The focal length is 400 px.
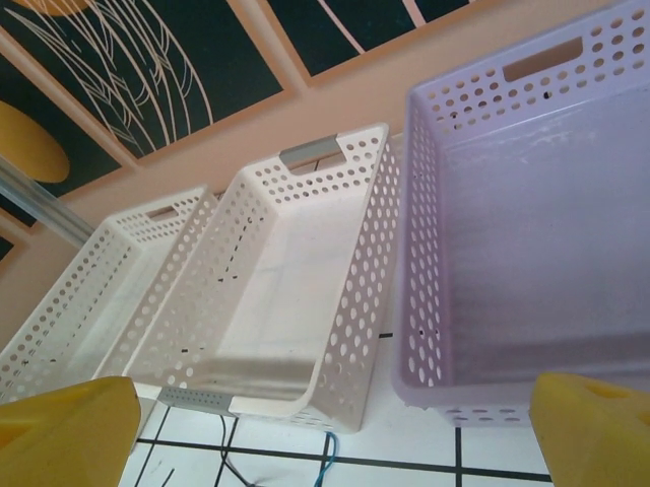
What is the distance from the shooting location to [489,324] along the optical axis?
299 millimetres

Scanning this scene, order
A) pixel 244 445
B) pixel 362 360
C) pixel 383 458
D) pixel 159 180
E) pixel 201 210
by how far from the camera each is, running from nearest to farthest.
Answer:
pixel 383 458, pixel 362 360, pixel 244 445, pixel 201 210, pixel 159 180

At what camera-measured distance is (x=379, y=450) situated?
0.28 m

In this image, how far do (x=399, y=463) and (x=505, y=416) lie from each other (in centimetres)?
8.1

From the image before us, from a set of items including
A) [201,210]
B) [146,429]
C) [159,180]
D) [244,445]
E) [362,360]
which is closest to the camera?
[362,360]

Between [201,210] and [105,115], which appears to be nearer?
[201,210]

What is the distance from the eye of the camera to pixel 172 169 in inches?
26.66

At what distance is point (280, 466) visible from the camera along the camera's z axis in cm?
31.4

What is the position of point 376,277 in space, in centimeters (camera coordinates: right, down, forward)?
(4.4, 2.5, 34.2)

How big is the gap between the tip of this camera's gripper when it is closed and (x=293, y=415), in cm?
16.4

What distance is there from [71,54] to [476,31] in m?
0.52

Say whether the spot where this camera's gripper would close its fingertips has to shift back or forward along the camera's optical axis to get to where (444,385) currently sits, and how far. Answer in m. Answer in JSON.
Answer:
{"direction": "forward", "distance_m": 0.183}

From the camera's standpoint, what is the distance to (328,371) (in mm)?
262

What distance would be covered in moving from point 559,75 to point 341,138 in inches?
8.56

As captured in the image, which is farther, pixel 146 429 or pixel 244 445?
pixel 146 429

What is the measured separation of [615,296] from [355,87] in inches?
14.56

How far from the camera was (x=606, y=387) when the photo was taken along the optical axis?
0.08 metres

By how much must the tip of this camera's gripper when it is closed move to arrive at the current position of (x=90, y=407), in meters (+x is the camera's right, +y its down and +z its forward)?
(-0.048, -0.003, -0.016)

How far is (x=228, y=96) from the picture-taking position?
21.63 inches

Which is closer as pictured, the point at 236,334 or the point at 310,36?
the point at 236,334

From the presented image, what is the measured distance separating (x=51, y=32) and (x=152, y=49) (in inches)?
5.51

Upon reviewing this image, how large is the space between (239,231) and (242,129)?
0.605 ft

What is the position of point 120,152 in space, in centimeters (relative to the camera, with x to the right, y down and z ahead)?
(-34.3, -16.0, 66.9)

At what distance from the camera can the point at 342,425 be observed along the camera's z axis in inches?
11.21

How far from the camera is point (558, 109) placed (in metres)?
0.40

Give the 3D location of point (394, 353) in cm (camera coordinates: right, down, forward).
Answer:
(4.0, 6.1, 23.2)

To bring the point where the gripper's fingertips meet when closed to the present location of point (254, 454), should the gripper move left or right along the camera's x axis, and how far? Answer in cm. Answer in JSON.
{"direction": "left", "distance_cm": 6.1}
